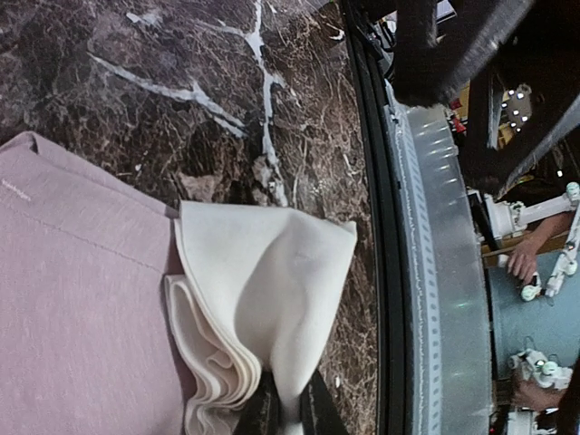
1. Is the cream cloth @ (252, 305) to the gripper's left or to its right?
Hmm, left.
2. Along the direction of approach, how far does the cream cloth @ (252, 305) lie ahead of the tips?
8 mm in the pointing direction.
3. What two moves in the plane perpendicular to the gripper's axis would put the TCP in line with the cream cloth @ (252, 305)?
Move the gripper 11 mm left and 28 mm up.
